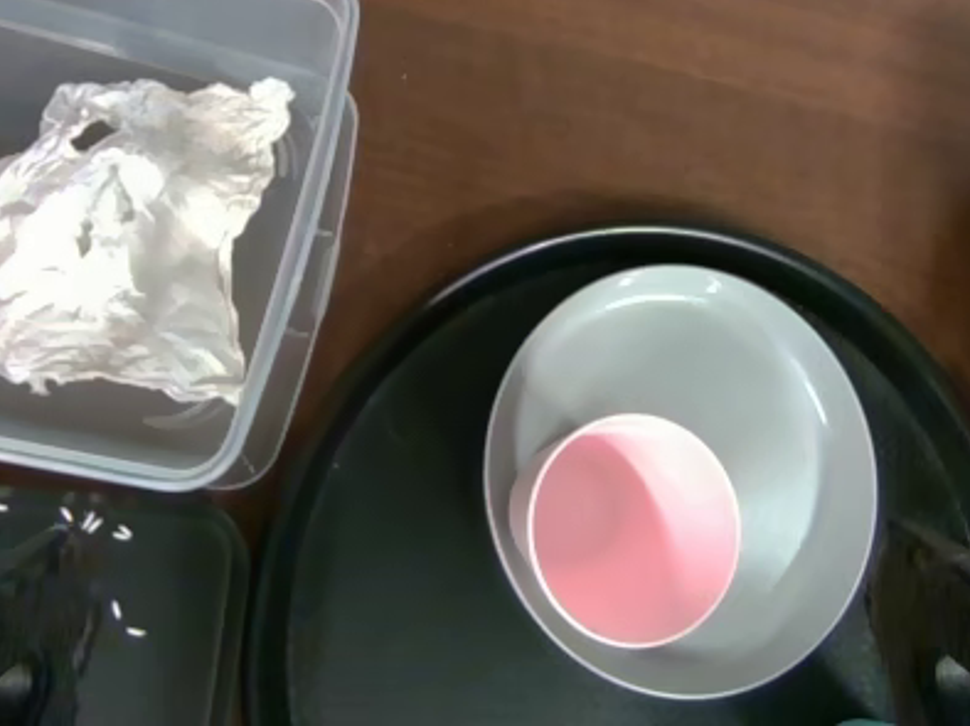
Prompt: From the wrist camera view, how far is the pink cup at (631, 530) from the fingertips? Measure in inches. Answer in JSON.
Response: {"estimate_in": 10.8}

